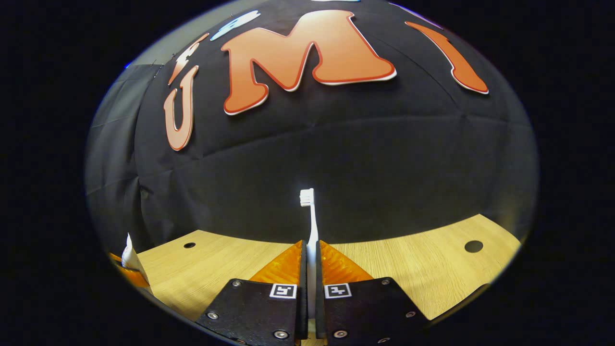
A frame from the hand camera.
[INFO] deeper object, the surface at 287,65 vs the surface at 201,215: the surface at 201,215
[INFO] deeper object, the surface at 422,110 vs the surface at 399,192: the surface at 399,192
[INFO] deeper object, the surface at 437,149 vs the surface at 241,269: the surface at 241,269
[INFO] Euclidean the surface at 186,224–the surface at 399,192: 85.6cm
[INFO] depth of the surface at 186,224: 54.3cm
